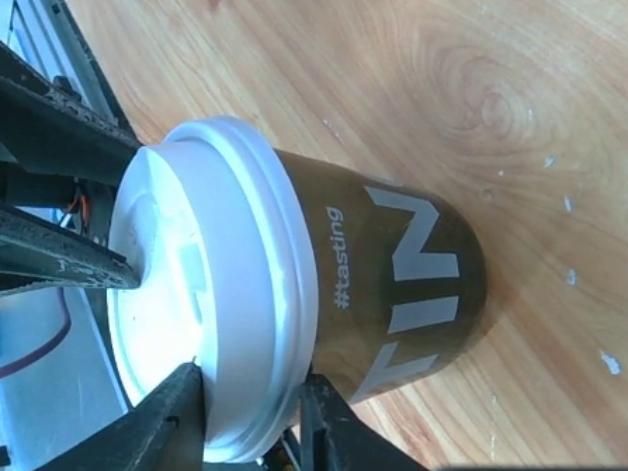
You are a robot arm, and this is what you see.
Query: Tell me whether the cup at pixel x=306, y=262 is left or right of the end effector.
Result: right
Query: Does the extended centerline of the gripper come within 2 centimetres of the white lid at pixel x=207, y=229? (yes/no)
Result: no
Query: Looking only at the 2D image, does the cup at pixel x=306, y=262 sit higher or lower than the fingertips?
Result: higher
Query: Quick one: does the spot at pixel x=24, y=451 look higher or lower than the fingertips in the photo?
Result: lower
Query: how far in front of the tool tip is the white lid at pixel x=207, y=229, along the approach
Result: 1.2 centimetres
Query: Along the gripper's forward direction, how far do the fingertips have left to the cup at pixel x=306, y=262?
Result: 0.7 centimetres
